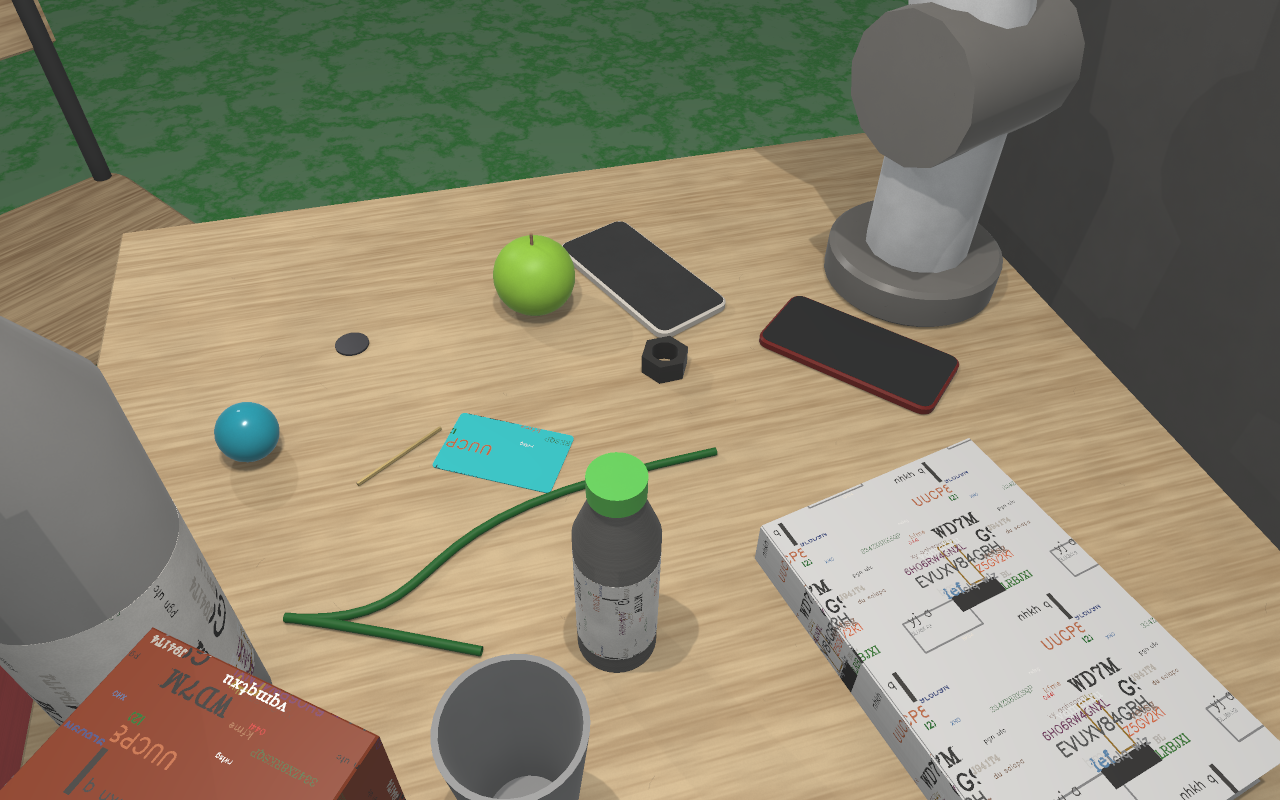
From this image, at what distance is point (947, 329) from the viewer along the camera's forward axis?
0.737 meters

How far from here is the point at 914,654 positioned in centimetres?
49.3

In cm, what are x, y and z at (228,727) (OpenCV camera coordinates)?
(-14.0, 11.1, 31.0)

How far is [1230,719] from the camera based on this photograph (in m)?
0.470

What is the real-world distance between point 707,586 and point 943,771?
170mm

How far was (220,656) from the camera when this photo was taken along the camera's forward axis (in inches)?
17.08

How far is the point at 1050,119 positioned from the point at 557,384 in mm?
551

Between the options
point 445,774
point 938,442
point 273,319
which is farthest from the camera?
point 273,319

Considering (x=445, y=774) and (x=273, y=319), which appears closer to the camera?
(x=445, y=774)

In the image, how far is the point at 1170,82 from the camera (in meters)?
0.727

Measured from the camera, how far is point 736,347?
0.717m

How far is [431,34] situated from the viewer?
9.903 ft

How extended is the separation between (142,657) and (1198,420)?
783 mm

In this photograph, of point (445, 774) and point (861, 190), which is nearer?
point (445, 774)

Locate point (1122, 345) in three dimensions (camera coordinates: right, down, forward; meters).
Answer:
(0.440, -0.050, 0.831)

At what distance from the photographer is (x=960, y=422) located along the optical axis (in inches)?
26.11

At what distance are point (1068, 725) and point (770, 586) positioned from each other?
17.6cm

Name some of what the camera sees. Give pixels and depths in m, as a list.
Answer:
- coin [352,344]: 0.708 m
- phone [860,354]: 0.701 m
